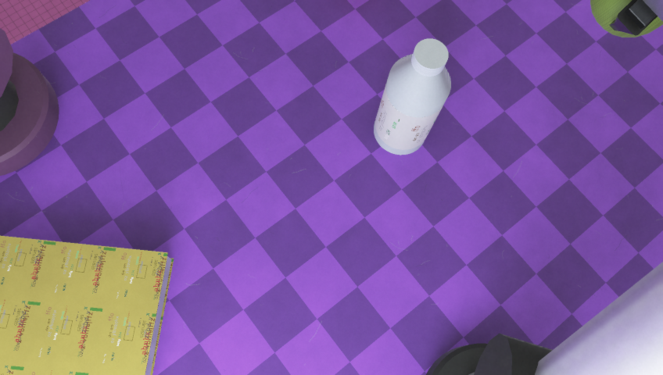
Depth-wise, how much farther is the spot at pixel (x=11, y=166) than the spot at pixel (x=589, y=326)? Roughly is fine. Write numbers in words. -> Twenty-eight centimetres
Depth-wise, how much farther is the spot at pixel (x=408, y=69) than the spot at pixel (x=639, y=295)? Roughly is fine. Write numbers in words. -> Twenty-five centimetres
Depth-wise, how much farther is the spot at pixel (x=483, y=15) than the spot at pixel (x=62, y=177)? Roughly is fine. Write numbers in words. -> Ten centimetres
